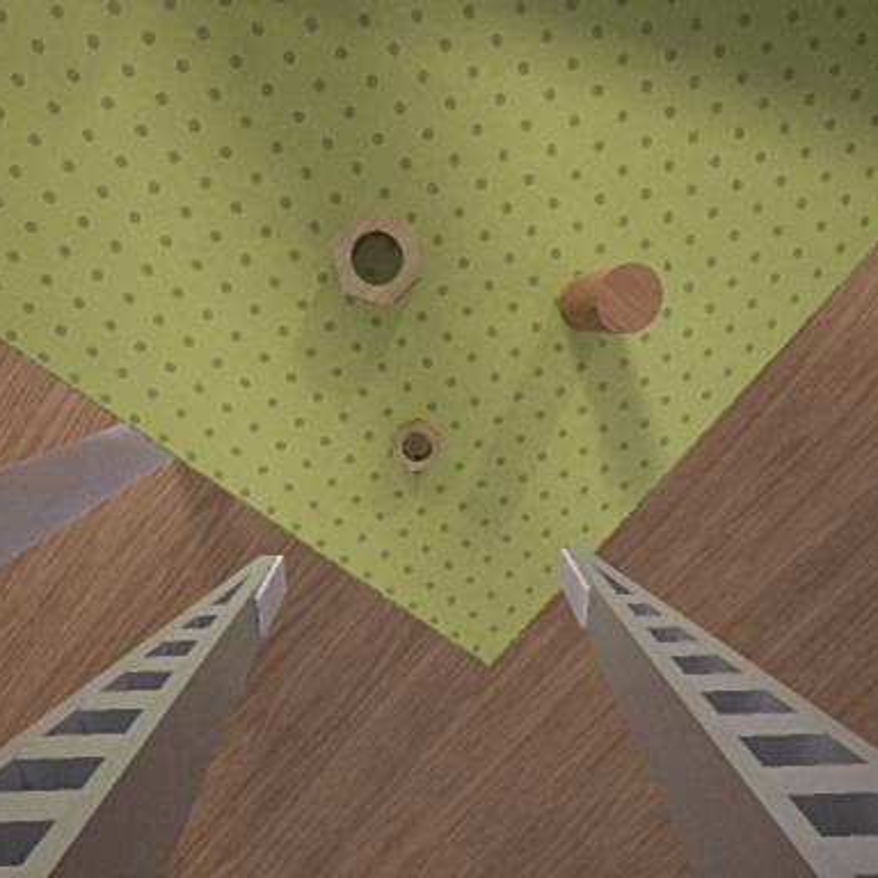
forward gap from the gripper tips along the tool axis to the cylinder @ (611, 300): 3.9 cm
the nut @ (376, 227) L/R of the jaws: Left
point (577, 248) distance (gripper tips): 12.1 cm
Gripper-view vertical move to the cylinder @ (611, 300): Up
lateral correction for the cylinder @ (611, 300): Right by 5.5 cm
